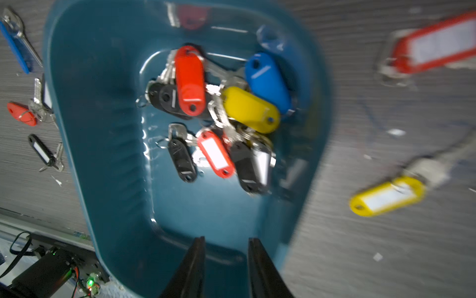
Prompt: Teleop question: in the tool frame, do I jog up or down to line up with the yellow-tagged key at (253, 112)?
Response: up

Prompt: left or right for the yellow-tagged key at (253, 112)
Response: right

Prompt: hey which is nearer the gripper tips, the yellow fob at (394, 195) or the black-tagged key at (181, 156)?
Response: black-tagged key

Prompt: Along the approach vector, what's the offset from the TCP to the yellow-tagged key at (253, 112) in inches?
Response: 2.4

